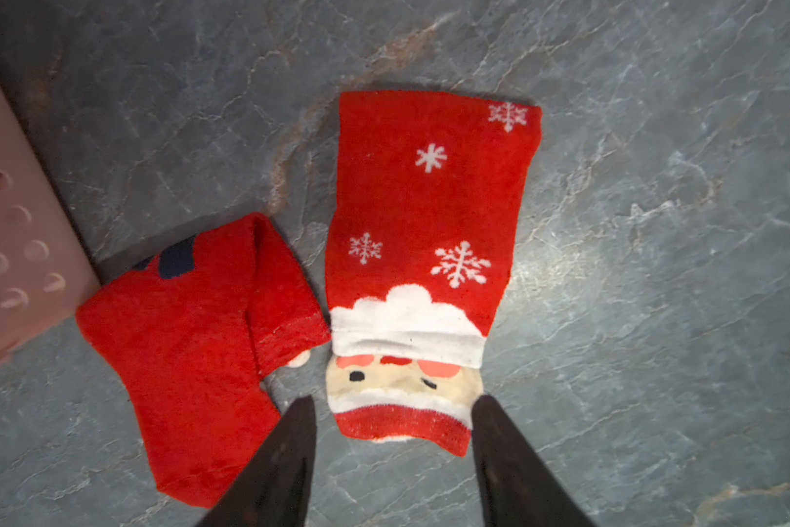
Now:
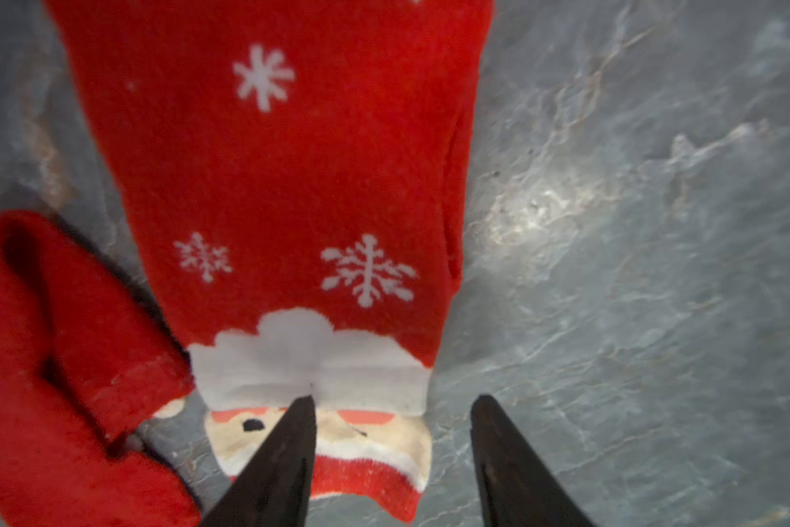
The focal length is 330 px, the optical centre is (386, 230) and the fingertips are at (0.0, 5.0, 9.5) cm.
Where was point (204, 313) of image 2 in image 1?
[353, 285]
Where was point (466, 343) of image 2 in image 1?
[508, 325]
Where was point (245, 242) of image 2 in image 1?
[393, 240]
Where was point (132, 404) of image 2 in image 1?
[283, 348]
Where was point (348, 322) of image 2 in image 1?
[441, 298]
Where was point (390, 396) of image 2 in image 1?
[459, 353]
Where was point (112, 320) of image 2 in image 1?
[288, 288]
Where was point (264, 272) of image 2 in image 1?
[399, 260]
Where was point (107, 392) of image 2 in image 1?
[270, 338]
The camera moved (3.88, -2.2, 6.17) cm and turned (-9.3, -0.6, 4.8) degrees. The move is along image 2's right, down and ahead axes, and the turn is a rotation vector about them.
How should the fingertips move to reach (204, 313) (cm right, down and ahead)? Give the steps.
In image 1: (353, 285)
Lens distortion: small
Corrected for the turn = (353, 285) rotated by (9.3, 0.6, -4.8) degrees = (359, 233)
Shift in x = 359 - 204 = 155 px
Pixels from centre = 359 - 386 = -27 px
Depth = (focal length * move right - pixels from centre * move ahead) / shift = (330 * 3.88 - (-27) * 6.17) / 155 = (1280.4 - (-166.59)) / 155 = 1446.99 / 155 = 9.3 cm
Right of the camera: about -5.2 cm
Down from the camera: about 2.2 cm
Offset = (right, down, depth) - fingertips = (-5.2, 2.2, 9.3) - (0.0, 5.0, 9.5) = (-5.2, -2.8, -0.2) cm
Between the fingers? no
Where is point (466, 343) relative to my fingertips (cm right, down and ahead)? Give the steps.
In image 1: (508, 325)
Lens distortion: small
Corrected for the turn = (508, 325) rotated by (9.3, 0.6, -4.8) degrees = (513, 259)
Shift in y = 259 - 343 = -84 px
Pixels from centre = 259 - 230 = 29 px
Depth = (focal length * move down - pixels from centre * move ahead) / shift = (330 * (-2.2) - 29 * 6.17) / (-84) = (-726 - 178.93) / (-84) = -904.93 / (-84) = 10.8 cm
Right of the camera: about 2.6 cm
Down from the camera: about 3.5 cm
Offset = (right, down, depth) - fingertips = (2.6, 3.5, 10.8) - (0.0, 5.0, 9.5) = (2.6, -1.5, 1.3) cm
Between the fingers? no
